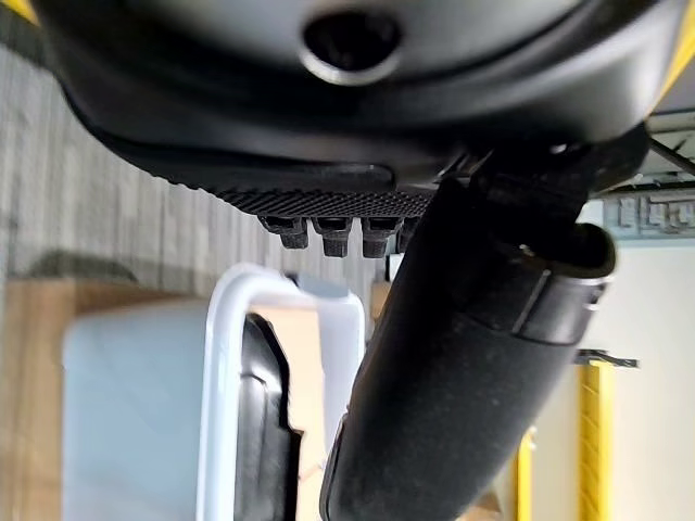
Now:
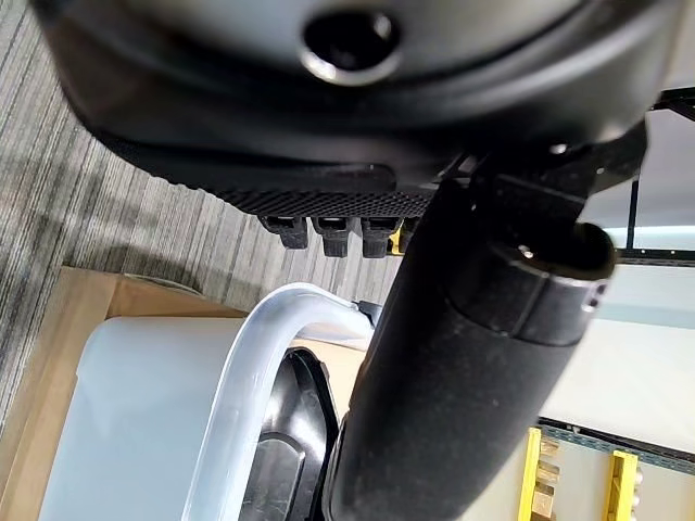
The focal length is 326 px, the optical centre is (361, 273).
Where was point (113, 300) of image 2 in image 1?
[75, 300]
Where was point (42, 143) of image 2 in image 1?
out of view
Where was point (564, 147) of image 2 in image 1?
on the gripper
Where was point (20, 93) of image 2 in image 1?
out of view
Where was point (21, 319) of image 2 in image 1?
out of view
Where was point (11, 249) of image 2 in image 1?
out of view
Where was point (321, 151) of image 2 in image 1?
on the gripper
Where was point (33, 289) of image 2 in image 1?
out of view
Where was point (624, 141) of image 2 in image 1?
on the gripper
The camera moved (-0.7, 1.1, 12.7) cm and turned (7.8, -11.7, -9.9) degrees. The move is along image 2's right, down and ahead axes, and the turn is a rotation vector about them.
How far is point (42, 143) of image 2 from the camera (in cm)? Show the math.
In image 1: out of view, so can't triangulate
Estimated depth ≈ 42.7 cm
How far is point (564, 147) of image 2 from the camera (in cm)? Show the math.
In image 1: it moves with the camera, so can't triangulate
Estimated depth ≈ 5.7 cm
